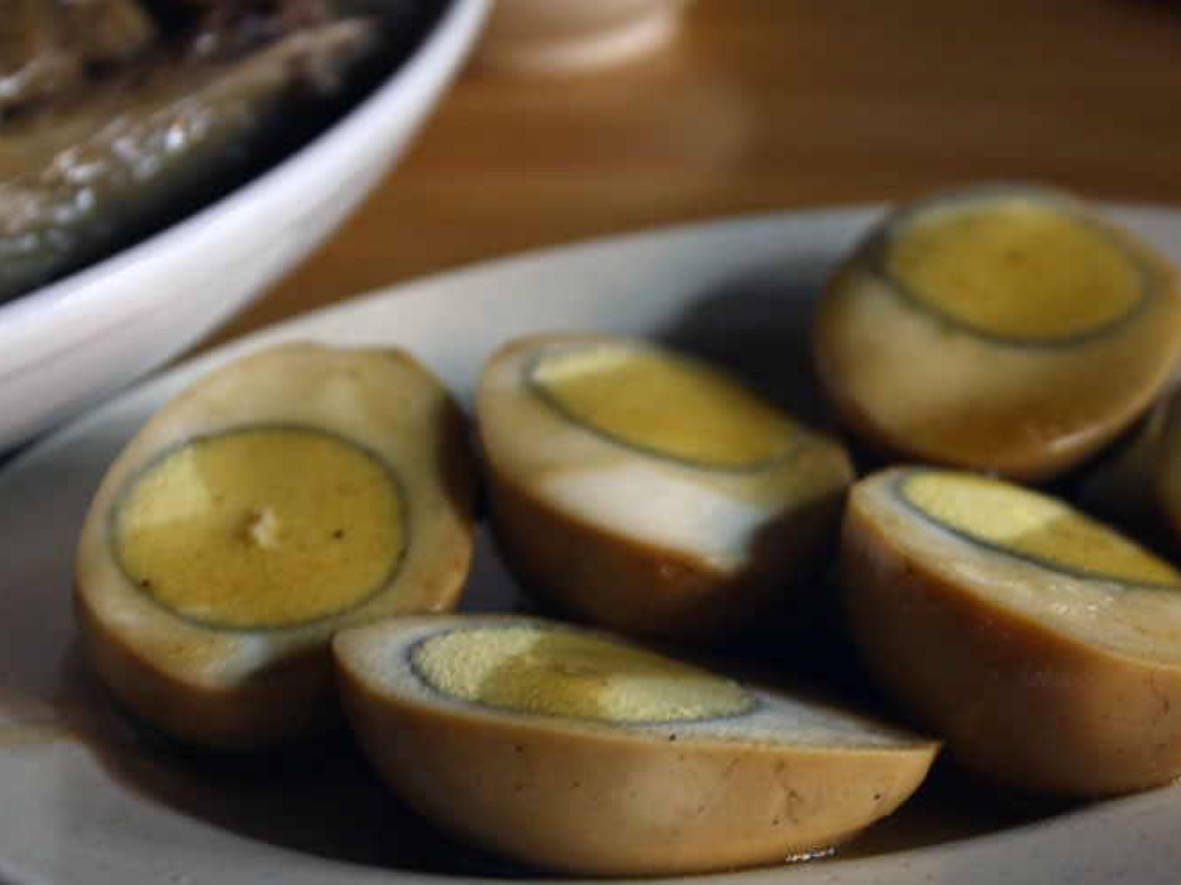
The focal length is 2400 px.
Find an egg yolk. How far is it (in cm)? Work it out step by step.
Position in the image: (571, 676)
Opposite edges: (410, 655), (754, 701)
Size in the image = √((754 - 410)² + (701 - 655)²) = 347 px
Actual size ≈ 3.2 cm
Distance from the camera = focal length · actual size / size in the image = 2400 · 3.2 / 347 = 22.1 cm
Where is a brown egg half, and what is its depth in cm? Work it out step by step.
Position in the image: (612, 750)
Opposite edges: (344, 701), (902, 798)
Size in the image = √((902 - 344)² + (798 - 701)²) = 566 px
Actual size ≈ 5.0 cm
Distance from the camera = focal length · actual size / size in the image = 2400 · 5.0 / 566 = 21.2 cm
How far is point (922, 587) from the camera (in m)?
0.22
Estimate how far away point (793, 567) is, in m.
0.24
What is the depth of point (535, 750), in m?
0.21
